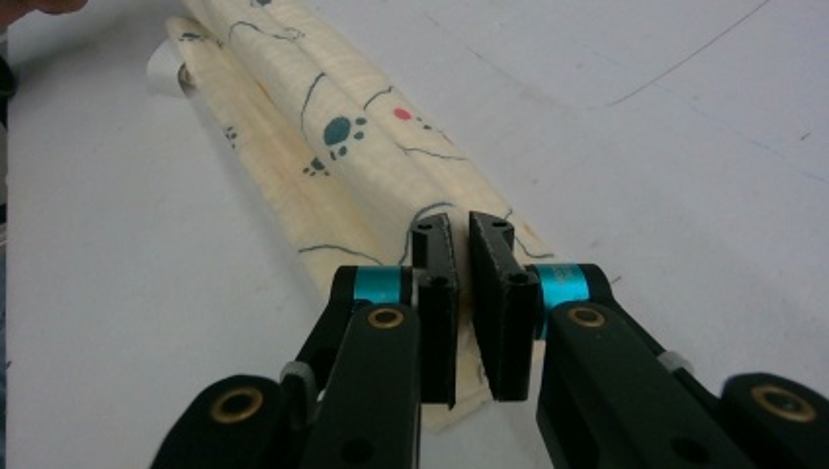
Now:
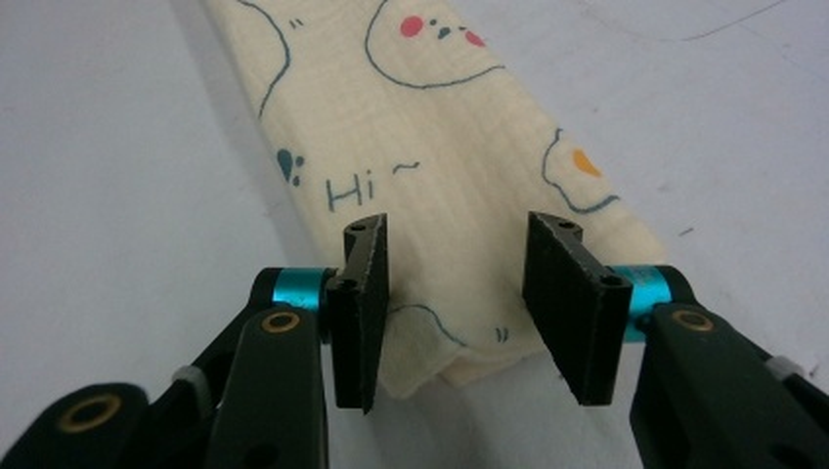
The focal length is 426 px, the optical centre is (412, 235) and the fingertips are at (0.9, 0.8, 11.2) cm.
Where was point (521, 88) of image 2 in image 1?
[476, 173]
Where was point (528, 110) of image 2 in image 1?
[482, 190]
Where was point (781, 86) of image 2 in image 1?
[692, 137]
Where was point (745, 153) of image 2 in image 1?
[664, 202]
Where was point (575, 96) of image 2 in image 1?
[518, 172]
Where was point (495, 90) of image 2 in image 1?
[457, 174]
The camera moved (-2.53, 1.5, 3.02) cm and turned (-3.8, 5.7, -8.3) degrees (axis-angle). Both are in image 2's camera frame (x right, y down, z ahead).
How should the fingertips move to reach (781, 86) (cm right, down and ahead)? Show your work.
Match in image 1: (692, 137)
Lens distortion: small
With the camera's turn undone = (692, 137) rotated by (3.8, -5.7, 8.3) degrees = (651, 151)
Parallax in x = 651 - 781 = -130 px
Pixels from centre = 651 - 412 = 239 px
Depth = (focal length * move right - pixels from centre * move ahead) / parallax = (426 * (-2.53) - 239 * 3.02) / (-130) = (-1077.78 - 721.78) / (-130) = -1799.56 / (-130) = 13.8 cm
Right of the camera ~ 12.1 cm
Down from the camera ~ -4.9 cm
Offset = (right, down, depth) - fingertips = (12.1, -4.9, 13.8) - (0.9, 0.8, 11.2) = (11.2, -5.7, 2.6) cm
Would closing now pinch that exact spot? no
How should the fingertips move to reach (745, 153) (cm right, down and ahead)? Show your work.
Match in image 1: (664, 202)
Lens distortion: small
With the camera's turn undone = (664, 202) rotated by (3.8, -5.7, 8.3) degrees = (615, 208)
Parallax in x = 615 - 745 = -130 px
Pixels from centre = 615 - 412 = 203 px
Depth = (focal length * move right - pixels from centre * move ahead) / parallax = (426 * (-2.53) - 203 * 3.02) / (-130) = (-1077.78 - 613.06) / (-130) = -1690.84 / (-130) = 13.0 cm
Right of the camera = (x - centre x) * depth / focal length = (745 - 412) * 13.0 / 426 = 10.2 cm
Down from the camera = (y - centre y) * depth / focal length = (153 - 235) * 13.0 / 426 = -2.5 cm
Offset = (right, down, depth) - fingertips = (10.2, -2.5, 13.0) - (0.9, 0.8, 11.2) = (9.3, -3.3, 1.8) cm
Would closing now pinch that exact spot? no
